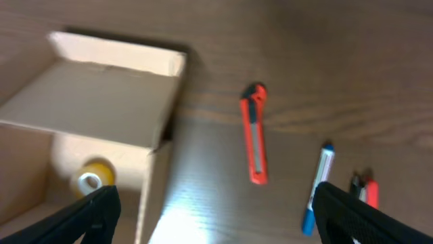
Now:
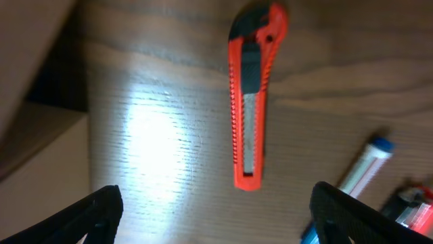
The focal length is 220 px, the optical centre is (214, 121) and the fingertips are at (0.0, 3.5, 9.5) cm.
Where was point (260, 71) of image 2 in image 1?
[256, 114]
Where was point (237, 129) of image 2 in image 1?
[249, 144]
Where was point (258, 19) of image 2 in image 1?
[252, 91]
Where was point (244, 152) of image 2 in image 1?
[254, 158]
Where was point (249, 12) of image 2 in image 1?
[247, 88]
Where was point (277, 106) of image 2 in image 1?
[268, 131]
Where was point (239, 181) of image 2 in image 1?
[254, 177]
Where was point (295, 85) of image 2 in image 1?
[275, 119]
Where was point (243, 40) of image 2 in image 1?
[247, 99]
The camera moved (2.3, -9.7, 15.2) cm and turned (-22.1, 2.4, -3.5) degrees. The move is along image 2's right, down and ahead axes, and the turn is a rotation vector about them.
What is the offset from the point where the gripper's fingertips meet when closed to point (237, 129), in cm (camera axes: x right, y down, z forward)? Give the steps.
Same point in image 1: (249, 144)
Lens distortion: small
Corrected for the turn = (249, 144) rotated by (22.1, -2.4, 3.5) degrees = (242, 59)
Shift in y = 59 - 129 = -70 px
Pixels from centre = 59 - 121 = -62 px
Depth = (focal length · move down - pixels from centre · move ahead) / shift = (220 · (-9.7) - (-62) · 15.2) / (-70) = (-2134 - (-942.4)) / (-70) = -1191.6 / (-70) = 17.0 cm
Right of the camera = (x - centre x) · depth / focal length = (237 - 214) · 17.0 / 220 = 1.8 cm
Down from the camera = (y - centre y) · depth / focal length = (129 - 121) · 17.0 / 220 = 0.6 cm
From the fingertips = (right, down, depth) - fingertips = (1.8, 0.6, 17.0) - (0.0, 3.5, 9.5) = (1.8, -2.9, 7.5) cm
Between the fingers? no
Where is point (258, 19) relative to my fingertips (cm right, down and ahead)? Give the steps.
Same point in image 1: (252, 91)
Lens distortion: small, but the point shifts too little to triangulate reliably
Depth by eye ≈ 13.7 cm
Right of the camera = (x - centre x) · depth / focal length = (258 - 214) · 13.7 / 220 = 2.7 cm
Down from the camera = (y - centre y) · depth / focal length = (19 - 121) · 13.7 / 220 = -6.4 cm
From the fingertips = (right, down, depth) - fingertips = (2.7, -6.4, 13.7) - (0.0, 3.5, 9.5) = (2.7, -9.9, 4.2) cm
Between the fingers? no
